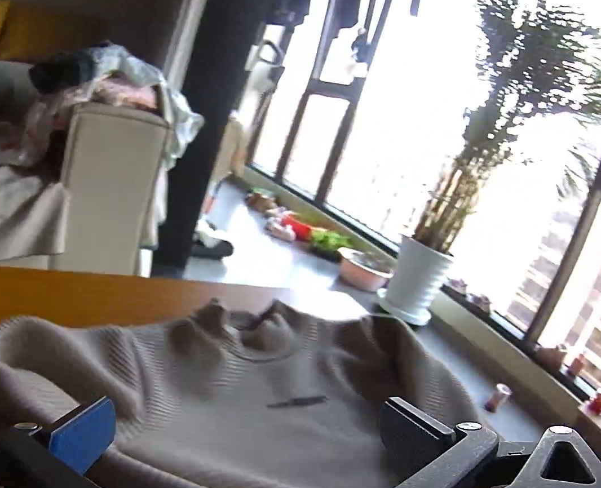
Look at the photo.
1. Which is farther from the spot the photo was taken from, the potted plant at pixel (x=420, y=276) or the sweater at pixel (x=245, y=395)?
The potted plant lies farther out.
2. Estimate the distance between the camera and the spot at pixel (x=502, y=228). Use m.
I'd estimate 2.06 m.
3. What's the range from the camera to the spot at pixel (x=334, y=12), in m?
It's 2.78 m away.
